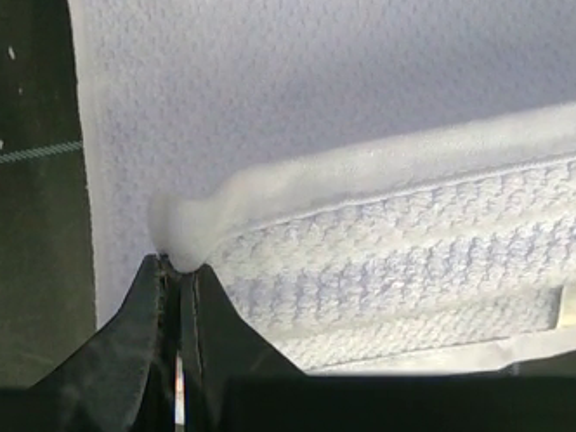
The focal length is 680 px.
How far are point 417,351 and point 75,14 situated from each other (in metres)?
0.18

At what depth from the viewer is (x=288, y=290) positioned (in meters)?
0.17

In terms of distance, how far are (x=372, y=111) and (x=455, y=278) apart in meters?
0.06

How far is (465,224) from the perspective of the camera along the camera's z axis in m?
0.19

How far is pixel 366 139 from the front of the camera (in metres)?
0.22

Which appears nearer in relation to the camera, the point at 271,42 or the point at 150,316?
the point at 150,316

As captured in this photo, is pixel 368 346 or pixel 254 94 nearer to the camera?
pixel 254 94

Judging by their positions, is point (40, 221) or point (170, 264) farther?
point (40, 221)

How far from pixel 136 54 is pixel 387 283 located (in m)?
0.10

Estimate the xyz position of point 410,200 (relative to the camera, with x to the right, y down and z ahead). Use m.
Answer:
(0.030, -0.004, 0.179)

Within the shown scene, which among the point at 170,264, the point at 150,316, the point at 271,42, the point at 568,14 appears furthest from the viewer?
the point at 568,14

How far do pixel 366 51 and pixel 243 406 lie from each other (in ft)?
0.63

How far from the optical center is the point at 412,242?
18.3 cm

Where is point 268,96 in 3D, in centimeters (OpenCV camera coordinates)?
(-0.6, -3.7, 21.0)

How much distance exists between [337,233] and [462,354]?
14.0 centimetres

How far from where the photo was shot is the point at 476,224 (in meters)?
0.19

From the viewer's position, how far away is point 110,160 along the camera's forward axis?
0.656 ft

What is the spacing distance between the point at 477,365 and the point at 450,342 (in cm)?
1.7

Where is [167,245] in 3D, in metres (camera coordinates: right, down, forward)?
(-0.026, 0.006, 0.145)

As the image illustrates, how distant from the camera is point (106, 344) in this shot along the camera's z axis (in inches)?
3.71

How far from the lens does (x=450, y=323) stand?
28.5 cm

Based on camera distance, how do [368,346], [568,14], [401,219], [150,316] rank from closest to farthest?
[150,316]
[401,219]
[568,14]
[368,346]

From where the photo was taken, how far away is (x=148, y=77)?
200 mm
